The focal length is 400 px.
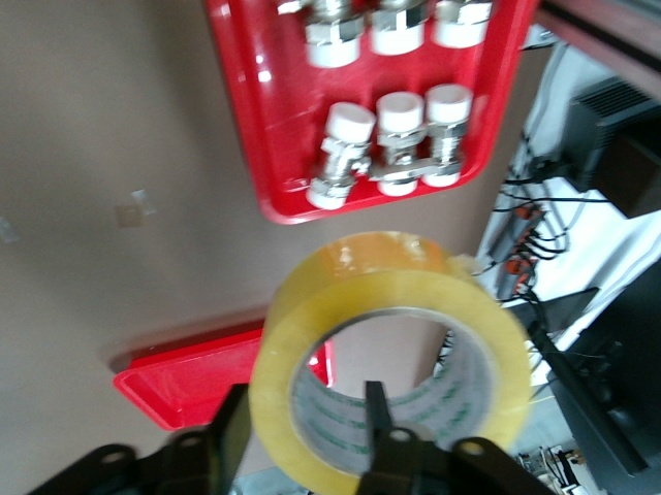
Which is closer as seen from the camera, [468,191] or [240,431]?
[240,431]

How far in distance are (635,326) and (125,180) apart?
92.9cm

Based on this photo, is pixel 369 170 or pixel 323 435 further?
pixel 369 170

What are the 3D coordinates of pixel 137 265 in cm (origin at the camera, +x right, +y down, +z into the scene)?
(-23.0, 1.6, 46.7)

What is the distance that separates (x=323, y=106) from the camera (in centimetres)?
37.7

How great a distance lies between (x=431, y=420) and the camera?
19.9 cm

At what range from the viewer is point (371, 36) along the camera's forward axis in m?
0.331

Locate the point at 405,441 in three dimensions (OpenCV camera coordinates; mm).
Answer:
(20, 54, 113)

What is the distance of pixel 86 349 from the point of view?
0.556m

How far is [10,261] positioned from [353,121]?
1.256ft

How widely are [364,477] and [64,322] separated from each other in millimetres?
544

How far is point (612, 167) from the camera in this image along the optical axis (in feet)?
1.509

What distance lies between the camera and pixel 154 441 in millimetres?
852

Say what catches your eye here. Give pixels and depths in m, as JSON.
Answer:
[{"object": "tape", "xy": [386, 356], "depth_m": 0.820}]

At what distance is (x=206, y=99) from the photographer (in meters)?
0.345

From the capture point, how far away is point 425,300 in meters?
0.145

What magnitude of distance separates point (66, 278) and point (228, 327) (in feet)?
0.748

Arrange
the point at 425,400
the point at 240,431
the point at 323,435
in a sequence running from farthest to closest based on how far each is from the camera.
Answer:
the point at 425,400, the point at 323,435, the point at 240,431
